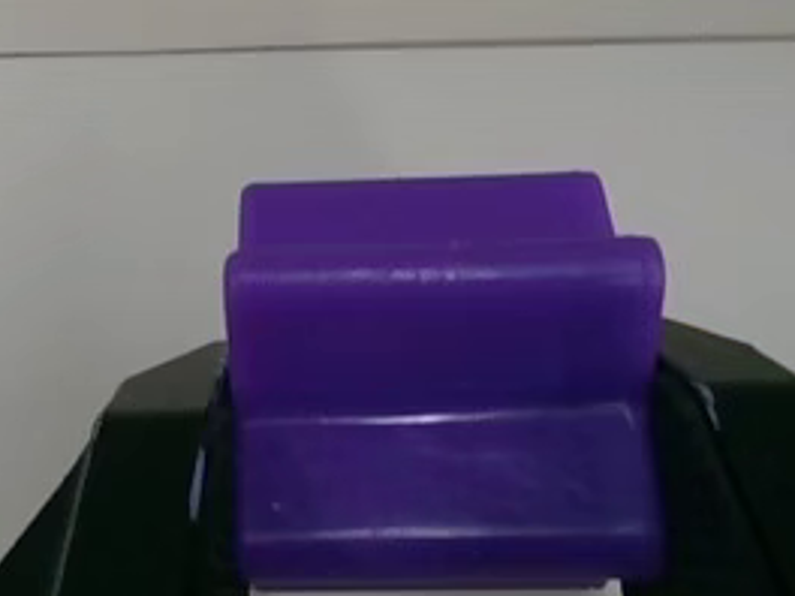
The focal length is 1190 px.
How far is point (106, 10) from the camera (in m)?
0.211
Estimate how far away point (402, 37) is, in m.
0.210
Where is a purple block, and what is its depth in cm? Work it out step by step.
Position in the image: (441, 338)
Edges: (230, 380), (648, 380)
Size in pixels = 648 - 230 = 418 px
Real size ~ 2.9 cm
Depth = focal length * real size / size in pixels = 1190 * 2.9 / 418 = 8.3 cm
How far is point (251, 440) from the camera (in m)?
0.084
